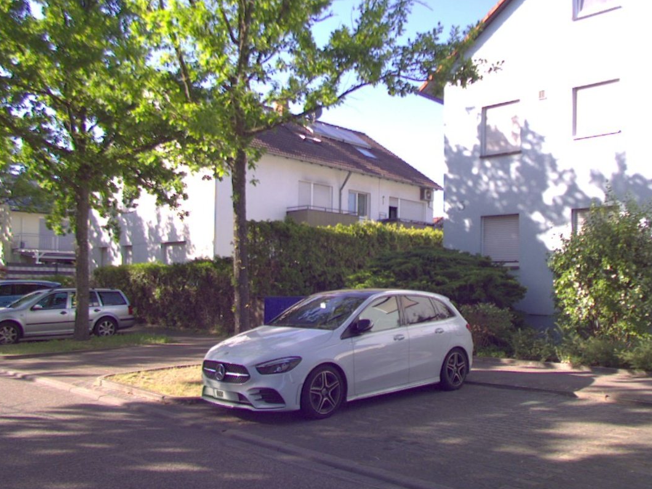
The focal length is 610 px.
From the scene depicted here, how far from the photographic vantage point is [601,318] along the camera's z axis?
36.6ft

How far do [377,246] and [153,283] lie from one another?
767 centimetres

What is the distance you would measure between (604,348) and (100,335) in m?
13.6

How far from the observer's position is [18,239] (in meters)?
42.0

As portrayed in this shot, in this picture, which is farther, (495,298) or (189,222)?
(189,222)

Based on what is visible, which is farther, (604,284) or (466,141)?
(466,141)

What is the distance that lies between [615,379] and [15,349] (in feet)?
43.5

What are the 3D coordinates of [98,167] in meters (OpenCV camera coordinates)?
(-5.68, -1.88, 16.05)

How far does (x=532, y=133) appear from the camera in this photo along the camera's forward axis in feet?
47.4

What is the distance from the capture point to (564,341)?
11372 mm

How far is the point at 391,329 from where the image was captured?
8.32 meters

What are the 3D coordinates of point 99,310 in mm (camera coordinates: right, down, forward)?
(-6365, 1806, 17842)

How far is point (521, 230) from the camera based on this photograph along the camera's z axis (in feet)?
47.5

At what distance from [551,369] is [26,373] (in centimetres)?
961

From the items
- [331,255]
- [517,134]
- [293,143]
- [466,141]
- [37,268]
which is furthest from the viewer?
[37,268]

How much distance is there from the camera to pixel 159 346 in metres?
15.7

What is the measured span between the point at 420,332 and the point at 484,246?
23.9 ft

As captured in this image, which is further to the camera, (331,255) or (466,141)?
(331,255)

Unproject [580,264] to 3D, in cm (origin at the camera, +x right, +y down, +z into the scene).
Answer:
(486, 37, 1135)

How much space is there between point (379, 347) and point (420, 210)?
84.9 feet

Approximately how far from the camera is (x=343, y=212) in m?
29.0

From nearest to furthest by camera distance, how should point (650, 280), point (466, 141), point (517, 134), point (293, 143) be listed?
point (650, 280) → point (517, 134) → point (466, 141) → point (293, 143)

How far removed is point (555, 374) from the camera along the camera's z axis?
33.1ft
